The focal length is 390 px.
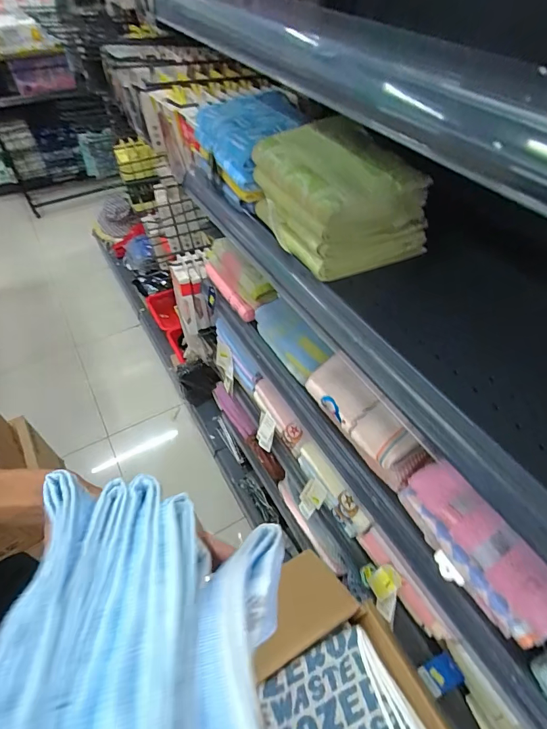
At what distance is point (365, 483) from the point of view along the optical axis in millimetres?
582

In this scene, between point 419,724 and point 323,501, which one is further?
point 323,501

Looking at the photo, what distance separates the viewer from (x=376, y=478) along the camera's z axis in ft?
1.873

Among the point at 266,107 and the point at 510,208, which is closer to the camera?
the point at 510,208

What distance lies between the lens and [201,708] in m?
0.196

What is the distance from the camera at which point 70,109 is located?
7.076 ft

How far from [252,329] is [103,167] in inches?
71.76

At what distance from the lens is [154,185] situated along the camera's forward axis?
1.221 m

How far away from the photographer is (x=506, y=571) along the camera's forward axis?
1.339 feet

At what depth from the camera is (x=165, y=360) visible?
172.1cm

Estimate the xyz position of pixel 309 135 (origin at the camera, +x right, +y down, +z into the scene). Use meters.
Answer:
(0.048, -0.302, 0.510)

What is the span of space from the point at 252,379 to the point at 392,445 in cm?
40.1

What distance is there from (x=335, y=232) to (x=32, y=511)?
41.6cm

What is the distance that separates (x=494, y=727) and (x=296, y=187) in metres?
0.792

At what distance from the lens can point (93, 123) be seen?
6.744 ft

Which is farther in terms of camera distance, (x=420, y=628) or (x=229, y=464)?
(x=229, y=464)

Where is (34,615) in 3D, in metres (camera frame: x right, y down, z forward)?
(-0.120, 0.126, 0.195)

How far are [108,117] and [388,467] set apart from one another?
214.6cm

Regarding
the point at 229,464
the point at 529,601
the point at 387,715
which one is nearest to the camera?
the point at 529,601

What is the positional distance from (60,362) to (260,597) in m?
2.068

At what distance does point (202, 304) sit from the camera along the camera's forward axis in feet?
3.429

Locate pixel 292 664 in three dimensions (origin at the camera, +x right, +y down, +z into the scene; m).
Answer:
(0.028, 0.430, 0.552)

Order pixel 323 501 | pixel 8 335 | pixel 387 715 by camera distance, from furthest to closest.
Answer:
pixel 8 335
pixel 323 501
pixel 387 715
